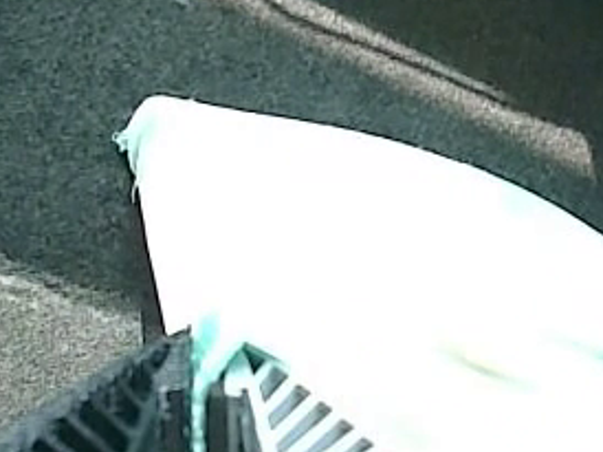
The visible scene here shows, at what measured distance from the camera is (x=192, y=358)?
0.152 meters

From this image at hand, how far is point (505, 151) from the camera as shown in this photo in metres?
0.340

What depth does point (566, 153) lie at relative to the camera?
13.60 inches

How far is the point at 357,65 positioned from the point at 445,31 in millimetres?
34

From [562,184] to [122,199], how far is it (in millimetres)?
150

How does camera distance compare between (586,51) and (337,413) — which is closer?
(337,413)

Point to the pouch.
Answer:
(467, 329)

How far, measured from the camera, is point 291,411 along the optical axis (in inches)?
5.08

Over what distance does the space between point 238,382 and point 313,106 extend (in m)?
0.195

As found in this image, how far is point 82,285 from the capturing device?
30.1 centimetres

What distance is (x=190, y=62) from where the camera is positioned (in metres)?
0.318

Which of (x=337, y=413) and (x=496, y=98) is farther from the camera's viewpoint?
(x=496, y=98)

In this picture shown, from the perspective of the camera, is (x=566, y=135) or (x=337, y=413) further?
(x=566, y=135)

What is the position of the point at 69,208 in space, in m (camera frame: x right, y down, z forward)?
(-0.071, -0.005, 0.303)

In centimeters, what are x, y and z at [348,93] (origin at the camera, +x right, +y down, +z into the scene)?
(1.6, -4.4, 32.9)

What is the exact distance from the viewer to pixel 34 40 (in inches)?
12.10

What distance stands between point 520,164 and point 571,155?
1.9 centimetres

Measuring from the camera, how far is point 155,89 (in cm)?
31.3
